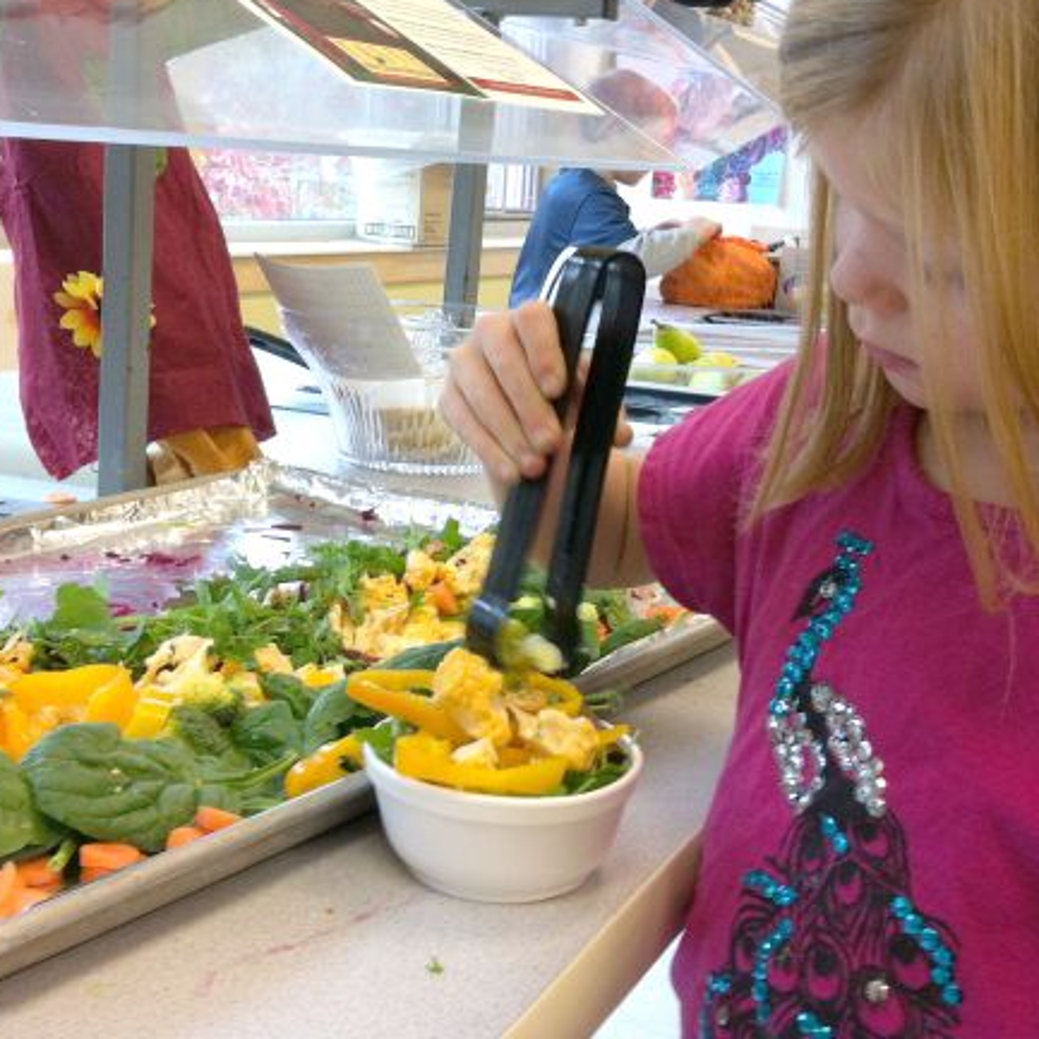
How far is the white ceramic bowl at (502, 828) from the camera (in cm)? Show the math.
Edge pixels: (363, 772), (643, 759)
Actual span ≈ 12.7 cm
Apparent span = √((643 - 363)² + (772 - 759)²) = 280 px
Focal length ≈ 1650 px
Distance = focal length · actual span / apparent span = 1650 · 12.7 / 280 = 74.8 cm
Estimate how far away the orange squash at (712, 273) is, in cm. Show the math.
Edge pixels: (662, 277), (778, 288)
Actual span ≈ 26.4 cm
Apparent span = √((778 - 662)² + (288 - 277)²) = 117 px
Distance = focal length · actual span / apparent span = 1650 · 26.4 / 117 = 372.3 cm
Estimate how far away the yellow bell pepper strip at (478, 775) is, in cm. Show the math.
Edge pixels: (393, 754), (563, 783)
Actual span ≈ 7.9 cm
Apparent span = √((563 - 393)² + (783 - 754)²) = 172 px
Distance = focal length · actual span / apparent span = 1650 · 7.9 / 172 = 75.8 cm
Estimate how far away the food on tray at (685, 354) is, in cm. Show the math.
Edge pixels: (651, 326), (746, 378)
Actual span ≈ 16.5 cm
Apparent span = √((746 - 651)² + (378 - 326)²) = 108 px
Distance = focal length · actual span / apparent span = 1650 · 16.5 / 108 = 252.1 cm
